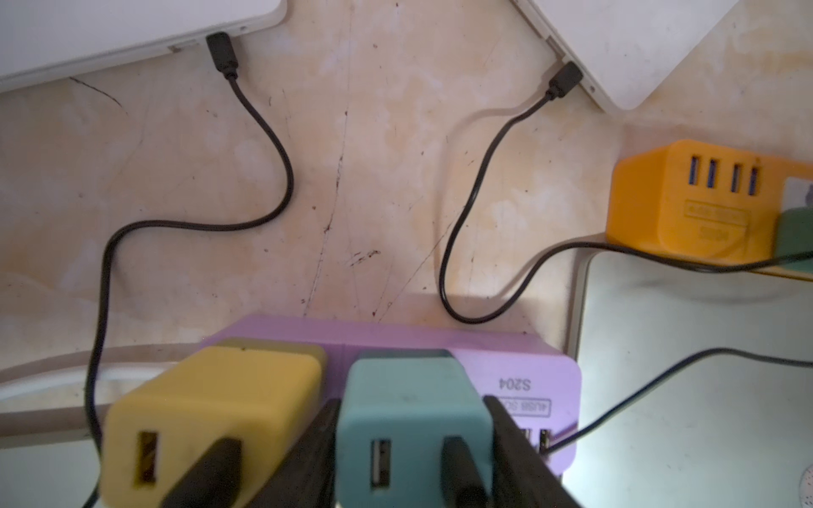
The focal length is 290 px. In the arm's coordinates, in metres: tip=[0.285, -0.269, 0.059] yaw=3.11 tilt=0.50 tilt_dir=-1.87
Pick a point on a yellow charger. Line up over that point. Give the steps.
Yellow charger: at (211, 396)
Where the gripper would land: (409, 412)
Offset right in the image ≈ -0.052 m
Offset up in the image ≈ 0.016 m
Image right, in the arm's axes = (cos(yaw), sin(yaw)) = (cos(3.11), sin(3.11)) = (-1.000, 0.032)
Image up, in the arm's axes = (-sin(yaw), cos(yaw)) = (-0.032, -1.000)
Move = offset right * image right + offset up * image up = -0.052 * (-1.000, 0.032) + 0.016 * (-0.032, -1.000) = (0.051, -0.018) m
New position = tip + move = (0.285, -0.269) + (0.051, -0.018) = (0.336, -0.287) m
Length of the move = sqrt(0.051^2 + (-0.018)^2) = 0.054 m
Lined up to begin with (within 0.02 m)? 0.054 >= 0.02, so no
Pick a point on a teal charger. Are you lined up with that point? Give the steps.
Teal charger: at (408, 383)
Where the gripper would land: (409, 412)
Offset right in the image ≈ -0.001 m
Offset up in the image ≈ 0.013 m
Image right, in the arm's axes = (cos(yaw), sin(yaw)) = (cos(3.11), sin(3.11)) = (-1.000, 0.032)
Image up, in the arm's axes = (-sin(yaw), cos(yaw)) = (-0.032, -1.000)
Move = offset right * image right + offset up * image up = -0.001 * (-1.000, 0.032) + 0.013 * (-0.032, -1.000) = (0.001, -0.013) m
New position = tip + move = (0.285, -0.269) + (0.001, -0.013) = (0.286, -0.282) m
Length of the move = sqrt(0.001^2 + (-0.013)^2) = 0.013 m
Lined up (within 0.02 m)? 0.013 < 0.02, so yes
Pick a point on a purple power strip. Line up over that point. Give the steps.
Purple power strip: at (506, 374)
Where the gripper would land: (409, 412)
Offset right in the image ≈ 0.044 m
Offset up in the image ≈ 0.001 m
Image right, in the arm's axes = (cos(yaw), sin(yaw)) = (cos(3.11), sin(3.11)) = (-1.000, 0.032)
Image up, in the arm's axes = (-sin(yaw), cos(yaw)) = (-0.032, -1.000)
Move = offset right * image right + offset up * image up = 0.044 * (-1.000, 0.032) + 0.001 * (-0.032, -1.000) = (-0.044, 0.000) m
New position = tip + move = (0.285, -0.269) + (-0.044, 0.000) = (0.241, -0.269) m
Length of the move = sqrt((-0.044)^2 + 0.000^2) = 0.044 m
Lined up to begin with (within 0.02 m)? 0.044 >= 0.02, so no
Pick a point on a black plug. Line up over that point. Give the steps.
Black plug: at (222, 52)
Where the gripper would land: (409, 412)
Offset right in the image ≈ -0.077 m
Offset up in the image ≈ 0.133 m
Image right, in the arm's axes = (cos(yaw), sin(yaw)) = (cos(3.11), sin(3.11)) = (-1.000, 0.032)
Image up, in the arm's axes = (-sin(yaw), cos(yaw)) = (-0.032, -1.000)
Move = offset right * image right + offset up * image up = -0.077 * (-1.000, 0.032) + 0.133 * (-0.032, -1.000) = (0.073, -0.135) m
New position = tip + move = (0.285, -0.269) + (0.073, -0.135) = (0.358, -0.404) m
Length of the move = sqrt(0.073^2 + (-0.135)^2) = 0.153 m
Lined up to begin with (within 0.02 m)? 0.153 >= 0.02, so no
